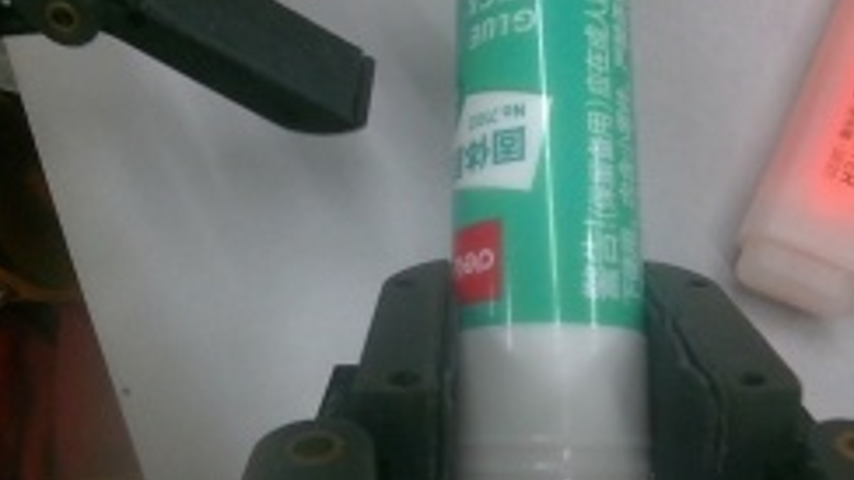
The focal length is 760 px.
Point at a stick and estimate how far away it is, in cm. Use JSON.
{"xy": [551, 204], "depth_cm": 7.8}
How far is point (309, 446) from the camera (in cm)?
6.6
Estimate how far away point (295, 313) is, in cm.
16.3
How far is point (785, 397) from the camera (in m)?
0.067
